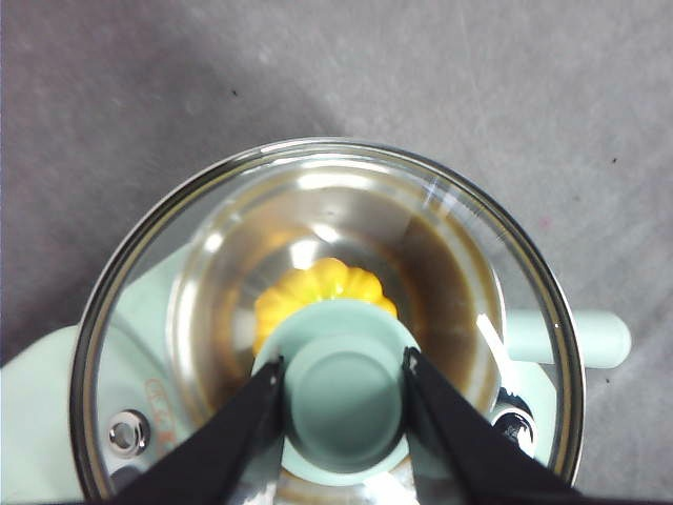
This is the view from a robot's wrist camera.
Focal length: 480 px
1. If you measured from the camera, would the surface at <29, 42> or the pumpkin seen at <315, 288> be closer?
the pumpkin seen at <315, 288>
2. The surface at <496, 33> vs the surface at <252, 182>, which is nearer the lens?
the surface at <252, 182>
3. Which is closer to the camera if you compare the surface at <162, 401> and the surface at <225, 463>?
the surface at <225, 463>
